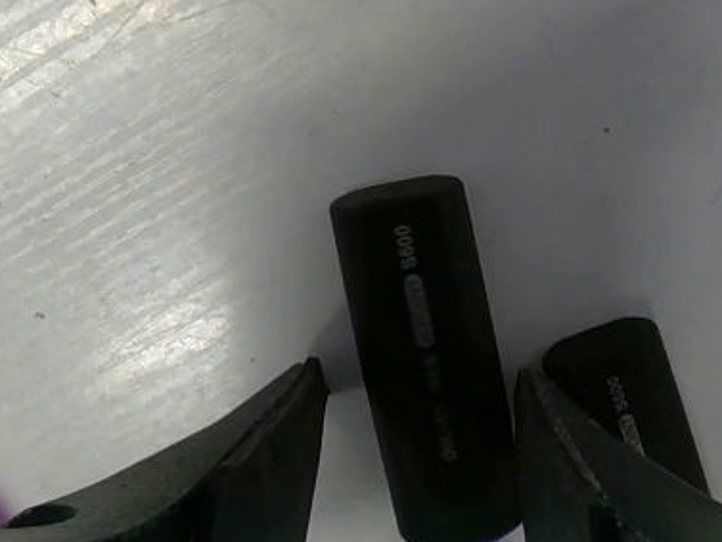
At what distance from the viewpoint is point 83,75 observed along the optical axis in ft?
0.428

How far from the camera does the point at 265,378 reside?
153mm

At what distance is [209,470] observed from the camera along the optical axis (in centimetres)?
9.2

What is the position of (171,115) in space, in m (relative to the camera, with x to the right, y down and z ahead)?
(-0.032, -0.026, 0.133)

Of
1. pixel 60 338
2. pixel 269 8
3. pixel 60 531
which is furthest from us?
pixel 60 338

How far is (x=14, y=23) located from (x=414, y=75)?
0.213 feet

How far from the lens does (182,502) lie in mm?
81

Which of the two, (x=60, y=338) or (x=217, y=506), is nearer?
(x=217, y=506)

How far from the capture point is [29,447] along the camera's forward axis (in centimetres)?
15.9

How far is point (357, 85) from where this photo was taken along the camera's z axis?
13.0cm

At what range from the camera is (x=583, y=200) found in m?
0.137

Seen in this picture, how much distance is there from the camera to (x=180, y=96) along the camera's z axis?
0.132 metres

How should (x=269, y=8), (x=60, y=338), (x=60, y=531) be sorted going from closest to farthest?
(x=60, y=531), (x=269, y=8), (x=60, y=338)

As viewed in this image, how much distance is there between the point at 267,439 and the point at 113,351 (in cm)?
5.8

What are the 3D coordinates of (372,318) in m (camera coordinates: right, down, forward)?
(0.002, 0.009, 0.134)

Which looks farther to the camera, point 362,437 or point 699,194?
point 362,437

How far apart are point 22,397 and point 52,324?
1.8cm

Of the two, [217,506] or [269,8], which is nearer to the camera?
[217,506]

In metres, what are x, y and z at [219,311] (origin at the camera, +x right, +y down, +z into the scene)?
(-0.027, 0.008, 0.147)

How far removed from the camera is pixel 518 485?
0.473 feet

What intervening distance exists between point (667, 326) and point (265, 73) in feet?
0.302

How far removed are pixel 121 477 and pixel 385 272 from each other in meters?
0.057

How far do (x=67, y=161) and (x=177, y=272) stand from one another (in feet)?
0.087
